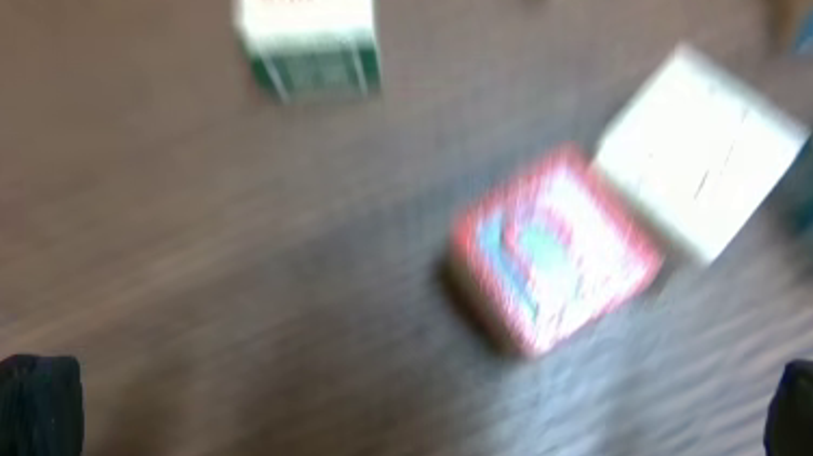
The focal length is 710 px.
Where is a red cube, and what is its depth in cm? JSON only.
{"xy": [554, 256], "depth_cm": 13.3}
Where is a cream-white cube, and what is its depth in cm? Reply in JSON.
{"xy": [703, 141], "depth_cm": 13.6}
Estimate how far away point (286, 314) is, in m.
0.163
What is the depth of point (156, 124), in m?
0.181
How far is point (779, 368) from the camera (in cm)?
15.1
